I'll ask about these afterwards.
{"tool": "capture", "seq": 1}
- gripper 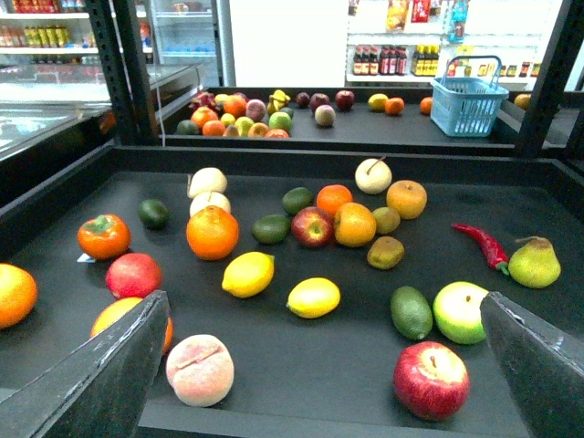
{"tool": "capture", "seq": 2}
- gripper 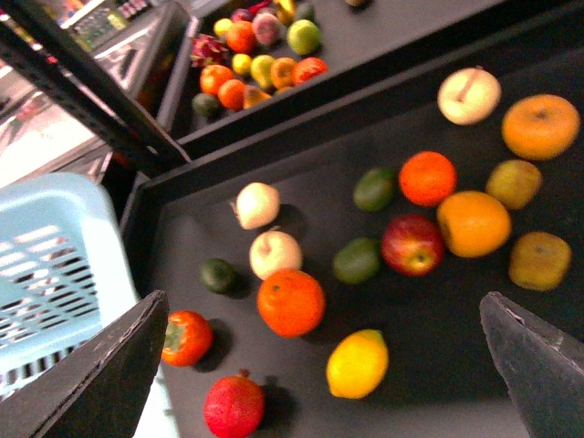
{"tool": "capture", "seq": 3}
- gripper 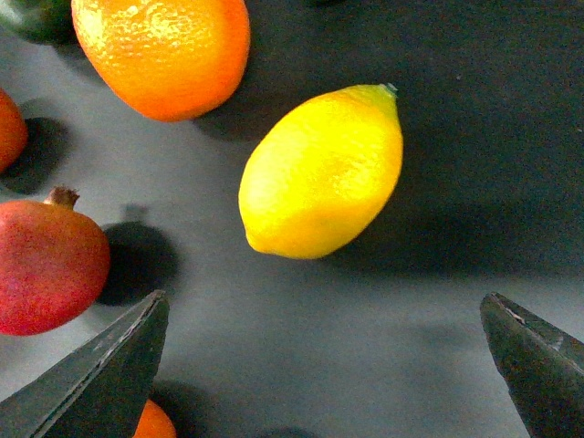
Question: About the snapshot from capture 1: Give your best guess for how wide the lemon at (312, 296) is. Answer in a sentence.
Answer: Width-wise, the lemon at (312, 296) comes in at 8.9cm.

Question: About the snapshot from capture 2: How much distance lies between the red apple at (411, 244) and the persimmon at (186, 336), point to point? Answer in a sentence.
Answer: The distance separating the red apple at (411, 244) and the persimmon at (186, 336) is roughly 36.9cm.

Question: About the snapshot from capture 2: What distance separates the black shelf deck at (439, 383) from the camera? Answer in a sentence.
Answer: Measured from the camera, the black shelf deck at (439, 383) is 42.5cm away.

